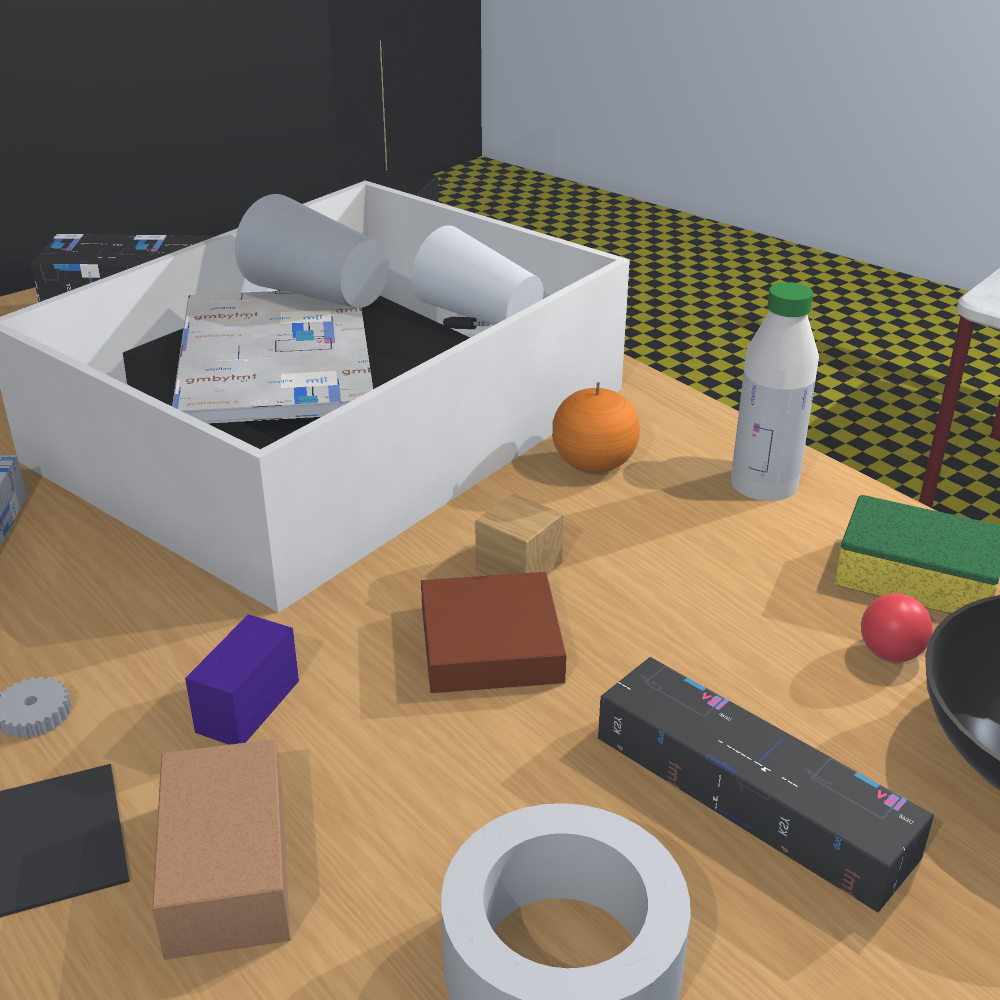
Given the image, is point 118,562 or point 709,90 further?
point 709,90

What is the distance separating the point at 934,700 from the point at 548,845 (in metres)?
0.233

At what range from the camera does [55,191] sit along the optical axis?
1.234 meters

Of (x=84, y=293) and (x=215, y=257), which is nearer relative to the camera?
(x=84, y=293)

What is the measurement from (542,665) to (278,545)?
0.188 meters

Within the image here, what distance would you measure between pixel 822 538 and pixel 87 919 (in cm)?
54.8

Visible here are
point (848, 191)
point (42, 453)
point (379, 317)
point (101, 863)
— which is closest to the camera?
point (101, 863)

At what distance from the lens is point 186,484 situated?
83.0cm

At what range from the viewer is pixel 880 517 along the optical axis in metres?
0.855

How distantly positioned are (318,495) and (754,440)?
1.064 feet

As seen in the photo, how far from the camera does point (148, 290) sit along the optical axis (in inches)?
39.95

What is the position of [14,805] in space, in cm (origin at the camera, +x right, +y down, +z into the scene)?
(-26.5, 16.7, 68.2)

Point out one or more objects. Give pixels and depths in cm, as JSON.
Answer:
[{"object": "cup", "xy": [471, 278], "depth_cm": 98.6}, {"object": "box", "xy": [220, 850], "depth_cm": 60.9}]

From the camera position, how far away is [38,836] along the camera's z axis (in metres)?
0.664

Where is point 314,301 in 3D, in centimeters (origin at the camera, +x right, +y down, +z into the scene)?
(-15.1, -16.2, 101.8)

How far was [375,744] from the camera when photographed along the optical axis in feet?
2.378

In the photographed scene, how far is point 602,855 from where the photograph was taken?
1.995ft

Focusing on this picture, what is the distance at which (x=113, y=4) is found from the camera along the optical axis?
1192mm
